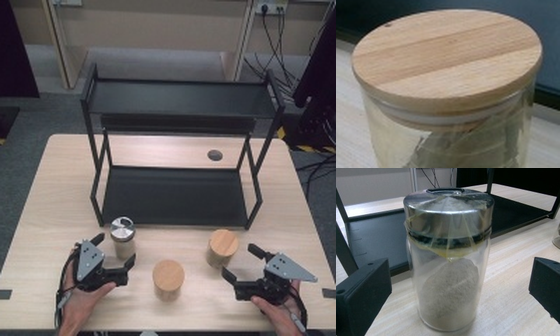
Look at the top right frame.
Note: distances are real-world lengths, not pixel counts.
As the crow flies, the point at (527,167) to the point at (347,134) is 11.1 cm.
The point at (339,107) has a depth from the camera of 24.5 cm.
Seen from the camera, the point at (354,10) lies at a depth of 38.6 cm.
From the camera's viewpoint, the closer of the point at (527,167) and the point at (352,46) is the point at (527,167).
